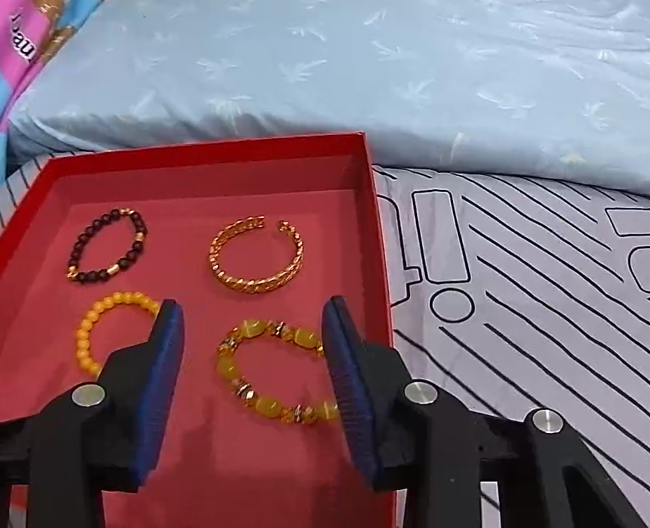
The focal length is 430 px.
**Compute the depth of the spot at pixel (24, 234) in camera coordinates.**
It's roughly 10.0 in from the lens.

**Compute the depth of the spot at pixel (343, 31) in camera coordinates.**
It's roughly 16.1 in from the lens.

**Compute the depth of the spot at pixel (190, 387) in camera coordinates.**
It's roughly 8.6 in from the lens.

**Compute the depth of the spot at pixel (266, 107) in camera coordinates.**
It's roughly 12.7 in from the lens.

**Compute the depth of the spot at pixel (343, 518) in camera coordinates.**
It's roughly 6.9 in from the lens.

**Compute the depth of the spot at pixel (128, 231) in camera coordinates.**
It's roughly 11.5 in from the lens.

